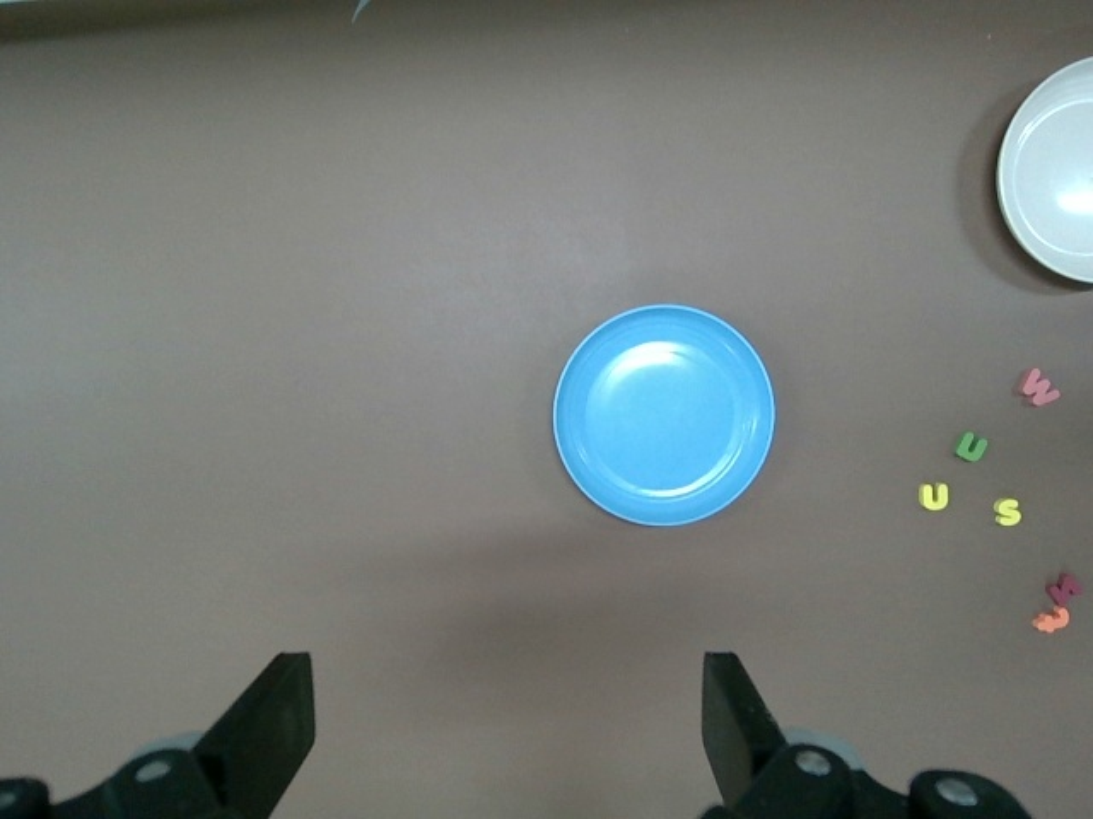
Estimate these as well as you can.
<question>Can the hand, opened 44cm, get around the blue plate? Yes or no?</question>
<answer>Yes.</answer>
